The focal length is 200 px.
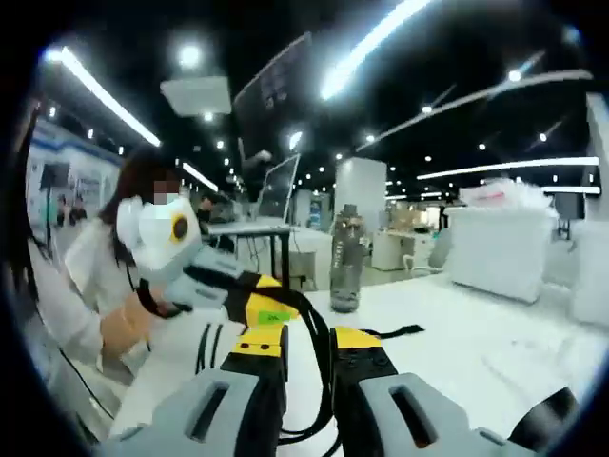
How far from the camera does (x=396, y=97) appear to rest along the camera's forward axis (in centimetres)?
252.3

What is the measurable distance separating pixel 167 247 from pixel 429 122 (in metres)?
4.170

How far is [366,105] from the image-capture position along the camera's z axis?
292.2 centimetres

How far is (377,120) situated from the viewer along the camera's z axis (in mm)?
3364

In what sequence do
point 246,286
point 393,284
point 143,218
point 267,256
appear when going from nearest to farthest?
point 143,218 < point 246,286 < point 393,284 < point 267,256

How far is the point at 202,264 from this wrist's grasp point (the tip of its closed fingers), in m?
0.151

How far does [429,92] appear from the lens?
212.9 cm

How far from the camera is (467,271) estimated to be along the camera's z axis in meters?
0.534

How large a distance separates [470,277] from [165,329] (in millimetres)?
854

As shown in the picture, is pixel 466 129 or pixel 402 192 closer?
pixel 466 129

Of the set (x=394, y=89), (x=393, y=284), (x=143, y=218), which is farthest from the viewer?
(x=394, y=89)

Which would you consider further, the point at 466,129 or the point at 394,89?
the point at 466,129

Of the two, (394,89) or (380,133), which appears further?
(380,133)

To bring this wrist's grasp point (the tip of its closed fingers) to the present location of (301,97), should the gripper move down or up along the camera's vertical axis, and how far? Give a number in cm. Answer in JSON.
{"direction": "up", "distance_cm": 51.0}

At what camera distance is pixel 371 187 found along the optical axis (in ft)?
16.355

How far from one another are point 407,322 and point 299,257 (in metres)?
1.838

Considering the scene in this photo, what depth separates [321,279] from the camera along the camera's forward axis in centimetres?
223.5

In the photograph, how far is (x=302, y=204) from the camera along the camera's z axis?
5.185 m

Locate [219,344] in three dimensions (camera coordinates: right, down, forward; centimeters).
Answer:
(-16.3, 19.5, 27.4)

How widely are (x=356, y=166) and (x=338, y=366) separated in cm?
525.4

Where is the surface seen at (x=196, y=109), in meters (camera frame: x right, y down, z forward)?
(-1.820, -1.855, 2.286)

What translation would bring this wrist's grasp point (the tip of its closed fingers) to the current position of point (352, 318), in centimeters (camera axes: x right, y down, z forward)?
(7.2, 14.0, 28.0)

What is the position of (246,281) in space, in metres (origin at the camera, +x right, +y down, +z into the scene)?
(-0.070, 0.053, 0.194)

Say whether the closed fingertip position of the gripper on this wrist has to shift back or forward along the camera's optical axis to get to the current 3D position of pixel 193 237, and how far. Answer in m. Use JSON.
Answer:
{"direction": "forward", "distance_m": 0.055}

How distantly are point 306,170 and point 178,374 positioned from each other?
5.302 meters

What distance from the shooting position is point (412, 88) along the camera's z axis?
2.167m

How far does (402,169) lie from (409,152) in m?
0.836
